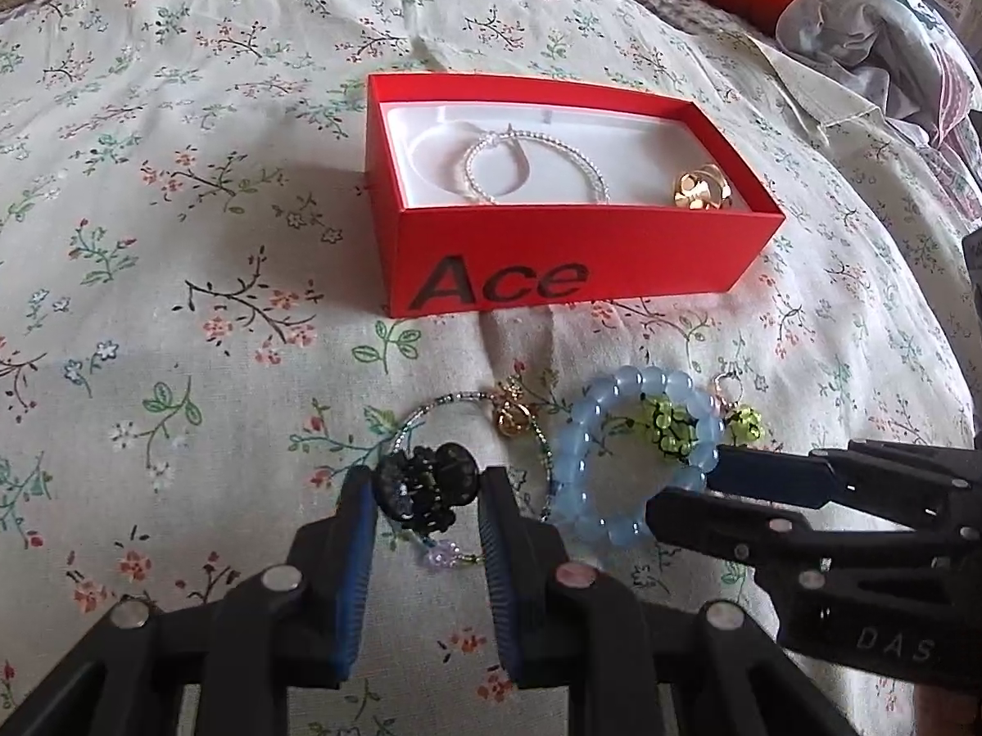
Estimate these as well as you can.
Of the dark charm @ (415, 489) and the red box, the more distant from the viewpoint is the red box.
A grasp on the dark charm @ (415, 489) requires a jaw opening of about 0.020 m.
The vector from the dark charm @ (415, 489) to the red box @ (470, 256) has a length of 0.089 m.
